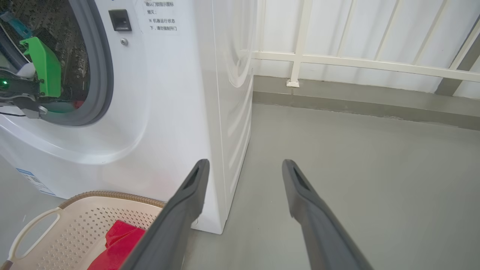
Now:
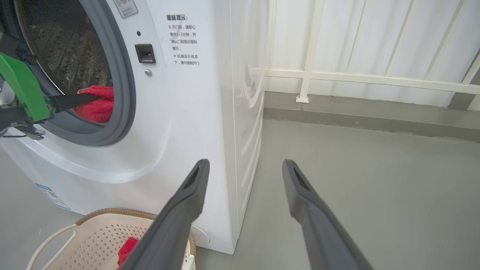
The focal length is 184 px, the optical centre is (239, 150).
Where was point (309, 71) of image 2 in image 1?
[300, 54]
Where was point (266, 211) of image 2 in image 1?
[255, 193]
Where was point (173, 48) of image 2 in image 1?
[148, 11]
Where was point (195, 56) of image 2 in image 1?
[172, 20]
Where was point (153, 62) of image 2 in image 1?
[128, 30]
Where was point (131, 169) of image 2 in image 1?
[113, 150]
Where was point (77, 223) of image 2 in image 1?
[61, 206]
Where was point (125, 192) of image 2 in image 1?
[109, 174]
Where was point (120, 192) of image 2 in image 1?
[104, 174]
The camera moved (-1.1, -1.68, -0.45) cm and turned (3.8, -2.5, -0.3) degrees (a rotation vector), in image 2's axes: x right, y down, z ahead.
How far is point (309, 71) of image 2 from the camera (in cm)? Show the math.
Same point in image 1: (300, 54)
Lens distortion: small
With the camera's turn undone = (300, 54) rotated by (-3.8, 2.5, 0.3) degrees = (307, 68)
Parallax in y = 68 - 71 = -3 px, too small to triangulate
Depth ≈ 101.1 cm
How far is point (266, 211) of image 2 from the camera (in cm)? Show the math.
Same point in image 1: (255, 193)
Lens distortion: small
With the camera's turn undone = (255, 193) rotated by (-3.8, 2.5, 0.3) degrees = (263, 206)
Parallax in y = 206 - 211 = -5 px, too small to triangulate
Depth ≈ 59.2 cm
